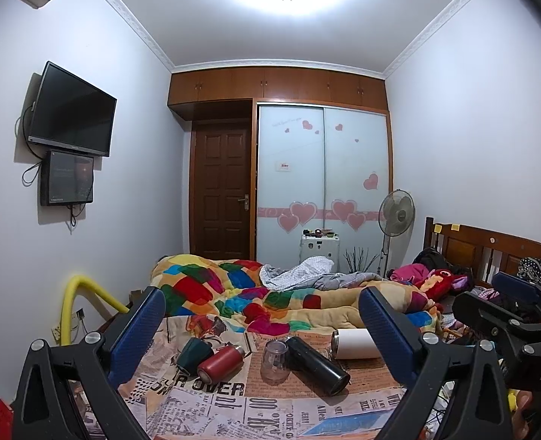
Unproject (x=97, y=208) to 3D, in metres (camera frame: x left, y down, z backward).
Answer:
(1.214, -0.084, -1.298)

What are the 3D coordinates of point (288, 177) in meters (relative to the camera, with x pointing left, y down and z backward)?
(-0.191, -0.451, -2.428)

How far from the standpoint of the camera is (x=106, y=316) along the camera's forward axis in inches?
51.73

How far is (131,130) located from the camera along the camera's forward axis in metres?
1.660

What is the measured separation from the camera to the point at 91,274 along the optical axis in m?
1.198

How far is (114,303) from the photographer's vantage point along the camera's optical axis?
1306 millimetres

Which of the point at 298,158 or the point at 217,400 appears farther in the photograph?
the point at 298,158

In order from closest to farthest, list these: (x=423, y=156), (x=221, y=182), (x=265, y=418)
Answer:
(x=265, y=418), (x=423, y=156), (x=221, y=182)

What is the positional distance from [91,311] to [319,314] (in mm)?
1480

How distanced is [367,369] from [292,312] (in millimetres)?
504

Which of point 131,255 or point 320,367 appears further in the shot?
point 131,255

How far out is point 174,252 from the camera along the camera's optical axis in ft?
9.073

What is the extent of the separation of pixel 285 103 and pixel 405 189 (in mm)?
1579

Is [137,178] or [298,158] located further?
[298,158]

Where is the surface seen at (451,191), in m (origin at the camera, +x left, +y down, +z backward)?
(-1.378, -0.218, -1.355)

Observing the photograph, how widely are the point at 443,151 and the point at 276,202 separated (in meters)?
1.721

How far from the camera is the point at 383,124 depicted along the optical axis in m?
2.331

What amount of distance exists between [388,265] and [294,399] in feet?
7.800

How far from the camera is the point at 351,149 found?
2.373 meters

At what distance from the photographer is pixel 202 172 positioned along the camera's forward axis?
3030 millimetres

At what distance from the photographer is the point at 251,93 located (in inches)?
90.60

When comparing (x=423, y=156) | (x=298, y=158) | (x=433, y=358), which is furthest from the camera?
(x=298, y=158)

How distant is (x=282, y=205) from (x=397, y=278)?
1.403 m
